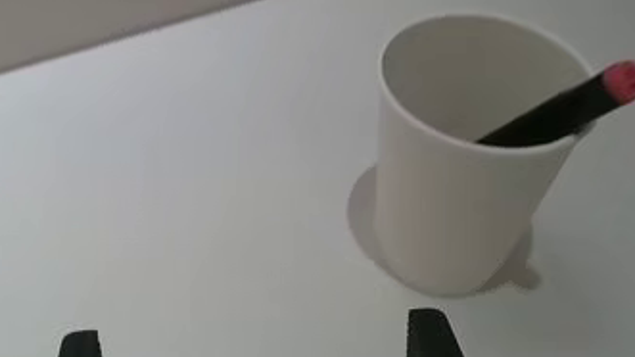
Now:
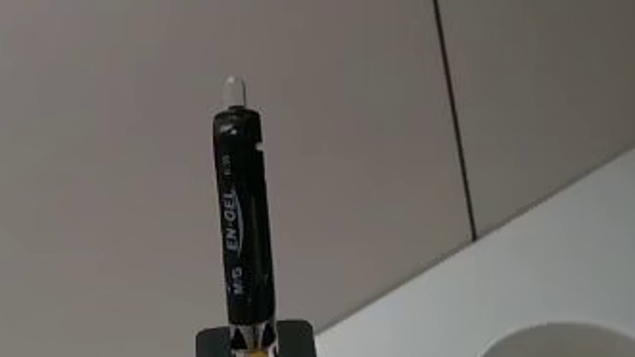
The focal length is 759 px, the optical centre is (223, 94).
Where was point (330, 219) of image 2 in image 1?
out of view
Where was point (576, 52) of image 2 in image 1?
out of view
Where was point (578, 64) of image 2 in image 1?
out of view
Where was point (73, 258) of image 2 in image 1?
out of view
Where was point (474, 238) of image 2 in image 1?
out of view
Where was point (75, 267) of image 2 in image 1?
out of view
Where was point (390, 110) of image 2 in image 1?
out of view
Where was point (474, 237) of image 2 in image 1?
out of view
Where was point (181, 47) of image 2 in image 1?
out of view
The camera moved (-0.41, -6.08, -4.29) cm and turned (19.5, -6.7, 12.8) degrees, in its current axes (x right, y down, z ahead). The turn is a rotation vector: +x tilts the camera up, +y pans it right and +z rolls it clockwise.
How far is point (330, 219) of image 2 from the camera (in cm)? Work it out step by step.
In image 1: out of view, so can't triangulate
Depth by eye ≈ 52.6 cm
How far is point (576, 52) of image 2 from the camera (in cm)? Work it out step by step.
In image 1: out of view, so can't triangulate
Depth by eye ≈ 59.5 cm
